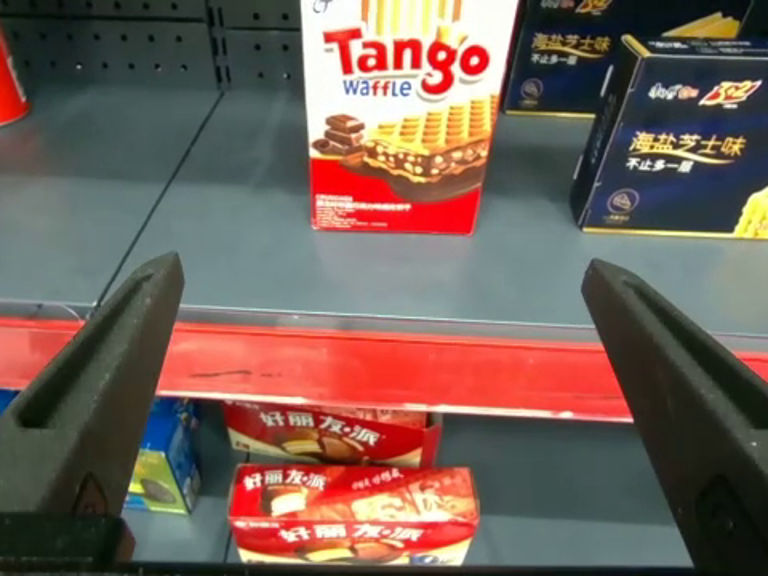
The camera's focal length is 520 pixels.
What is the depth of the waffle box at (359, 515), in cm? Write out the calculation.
Real span ≈ 24.3 cm
Opposite edges: (229, 512), (477, 519)
Span in the image = √((477 − 229)² + (519 − 512)²) = 248 px
Depth = focal length × real span / span in the image = 520 × 24.3 / 248 = 51.0 cm
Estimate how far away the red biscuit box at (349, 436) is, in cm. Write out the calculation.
Real span ≈ 25.5 cm
Opposite edges: (229, 430), (437, 441)
Span in the image = √((437 − 229)² + (441 − 430)²) = 208 px
Depth = focal length × real span / span in the image = 520 × 25.5 / 208 = 63.8 cm
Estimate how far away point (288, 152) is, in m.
0.399
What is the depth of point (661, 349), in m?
0.095
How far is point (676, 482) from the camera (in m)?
0.089
